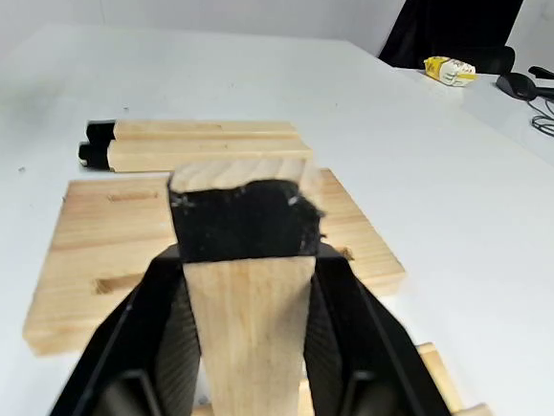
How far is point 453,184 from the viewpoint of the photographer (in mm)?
356

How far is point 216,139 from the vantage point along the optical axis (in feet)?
1.073

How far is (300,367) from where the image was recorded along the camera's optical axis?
0.271 ft

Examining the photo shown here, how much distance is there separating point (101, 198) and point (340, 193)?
0.653 feet

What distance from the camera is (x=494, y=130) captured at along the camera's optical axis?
0.511m

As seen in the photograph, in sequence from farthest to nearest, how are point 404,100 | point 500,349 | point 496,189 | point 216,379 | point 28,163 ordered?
point 404,100
point 496,189
point 28,163
point 500,349
point 216,379

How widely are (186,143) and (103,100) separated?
0.191 m

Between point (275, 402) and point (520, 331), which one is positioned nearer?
point (275, 402)

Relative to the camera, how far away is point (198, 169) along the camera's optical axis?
67mm

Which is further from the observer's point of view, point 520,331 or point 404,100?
point 404,100

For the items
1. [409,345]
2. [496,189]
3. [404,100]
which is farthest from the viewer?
[404,100]

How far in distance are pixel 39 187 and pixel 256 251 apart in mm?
280

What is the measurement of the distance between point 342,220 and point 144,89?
14.95 inches

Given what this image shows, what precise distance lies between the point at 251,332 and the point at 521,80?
0.874m

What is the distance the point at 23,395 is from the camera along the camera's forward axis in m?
0.134

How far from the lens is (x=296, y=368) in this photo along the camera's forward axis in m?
0.083

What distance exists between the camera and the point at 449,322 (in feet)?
0.685

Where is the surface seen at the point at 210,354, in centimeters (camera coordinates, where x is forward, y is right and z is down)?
(7.9, -1.9, 4.2)

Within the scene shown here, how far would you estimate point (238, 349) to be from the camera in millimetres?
79

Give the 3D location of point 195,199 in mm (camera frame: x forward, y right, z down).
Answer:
(62, -18, -2)

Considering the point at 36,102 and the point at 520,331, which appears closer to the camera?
the point at 520,331

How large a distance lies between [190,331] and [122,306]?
0.71 inches

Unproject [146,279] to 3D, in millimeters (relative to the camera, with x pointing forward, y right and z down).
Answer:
(69, -32, 18)
